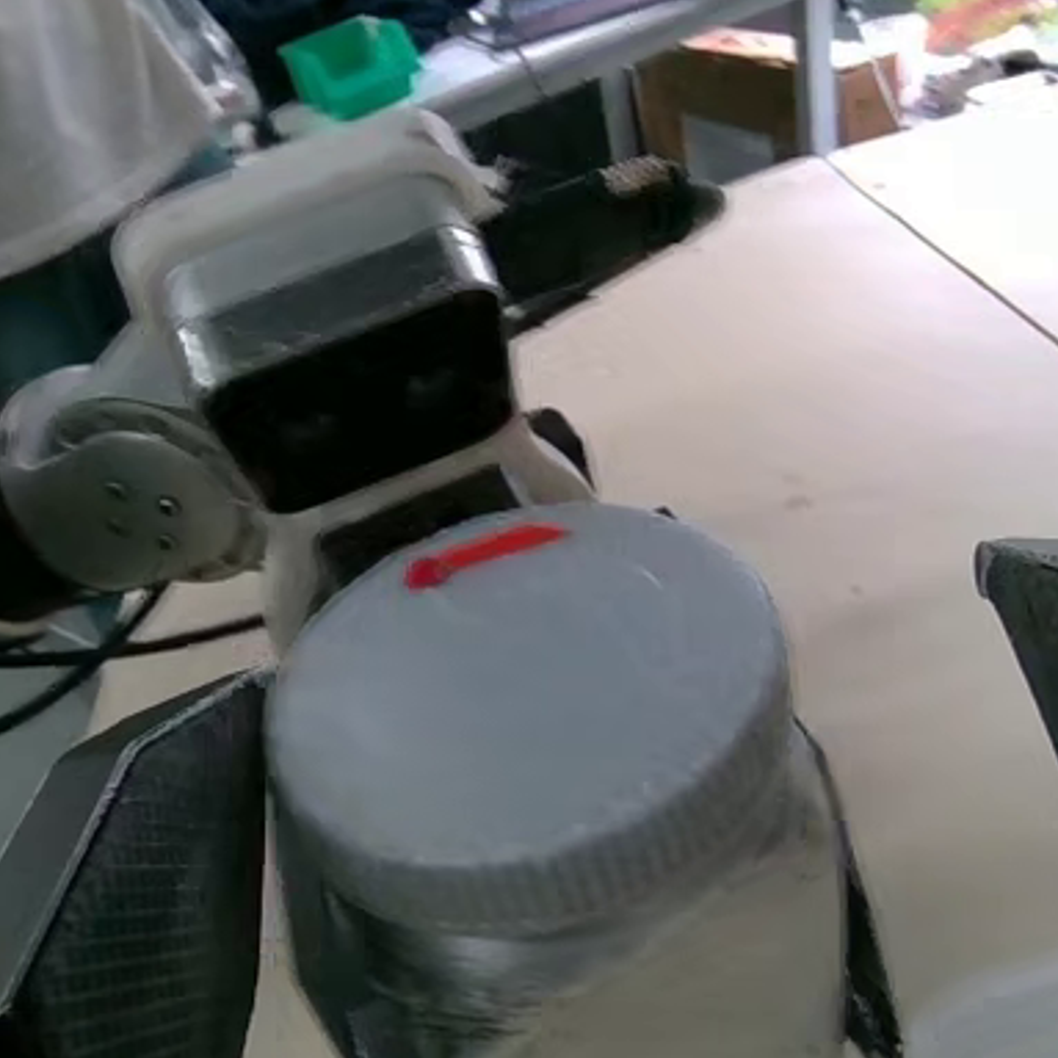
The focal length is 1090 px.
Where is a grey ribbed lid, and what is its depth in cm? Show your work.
Location: (531, 744)
Edge pixels: (273, 766), (784, 676)
Size in pixels = √((784 − 273)² + (766 − 676)²) = 519 px
Real size ≈ 4.4 cm
Distance = focal length × real size / size in pixels = 1090 × 4.4 / 519 = 9.2 cm
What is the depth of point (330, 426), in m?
0.144
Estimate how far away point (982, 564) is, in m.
0.104
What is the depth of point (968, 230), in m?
0.511
